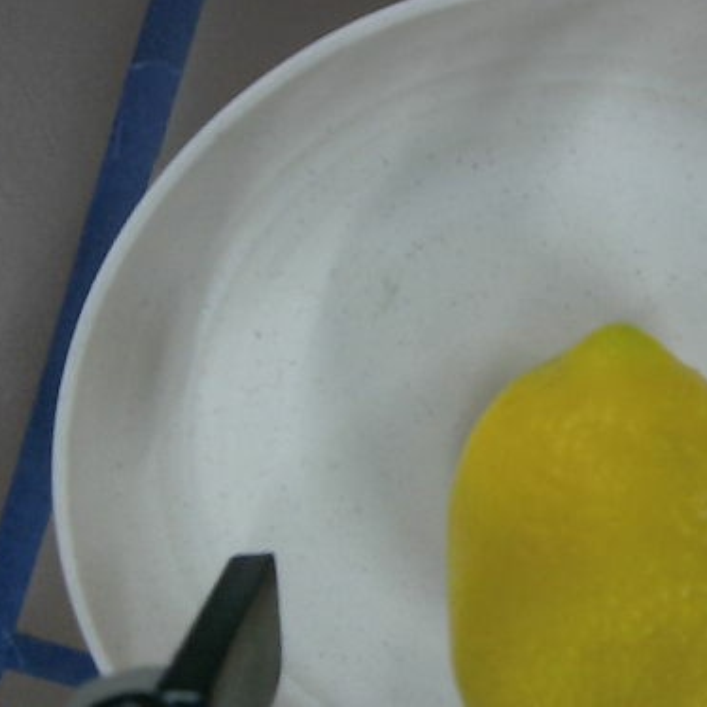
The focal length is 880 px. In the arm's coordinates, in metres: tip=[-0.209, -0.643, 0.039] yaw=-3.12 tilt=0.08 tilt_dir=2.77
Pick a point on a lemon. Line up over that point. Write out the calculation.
Lemon: pixel (619, 532)
Where the gripper would land: (539, 569)
Offset right in the picture ~ 0.009 m
Offset up in the picture ~ 0.017 m
Picture right, in the arm's axes = (cos(yaw), sin(yaw)) = (cos(-3.12), sin(-3.12)) = (-1.000, -0.022)
Picture up, in the arm's axes = (-sin(yaw), cos(yaw)) = (0.022, -1.000)
Move = offset right * picture right + offset up * picture up = 0.009 * (-1.000, -0.022) + 0.017 * (0.022, -1.000) = (-0.009, -0.017) m
Goal = tip + move = (-0.209, -0.643) + (-0.009, -0.017) = (-0.218, -0.660) m
Distance to move = sqrt((-0.009)**2 + (-0.017)**2) = 0.019 m
Lined up to begin with (within 0.02 m)? 0.019 < 0.02, so yes
